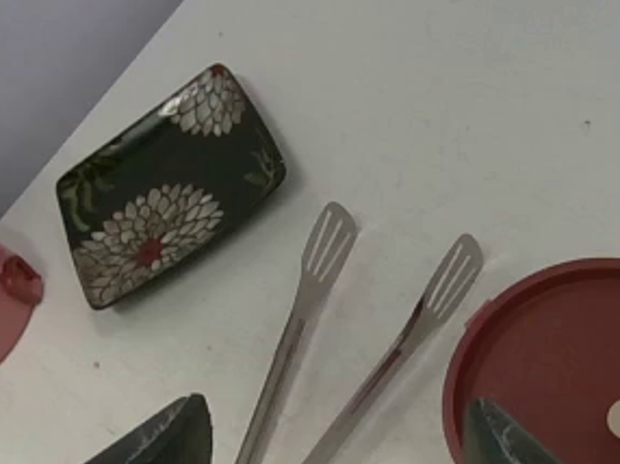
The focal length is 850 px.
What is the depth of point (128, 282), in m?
0.68
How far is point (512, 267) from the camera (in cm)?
54.7
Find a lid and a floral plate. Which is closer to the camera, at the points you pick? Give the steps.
Lid: at (603, 354), depth ≈ 42.0 cm
Floral plate: at (194, 168), depth ≈ 72.6 cm
Comparison: 42.0 < 72.6
Closer to the camera: lid
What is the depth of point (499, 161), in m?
0.60
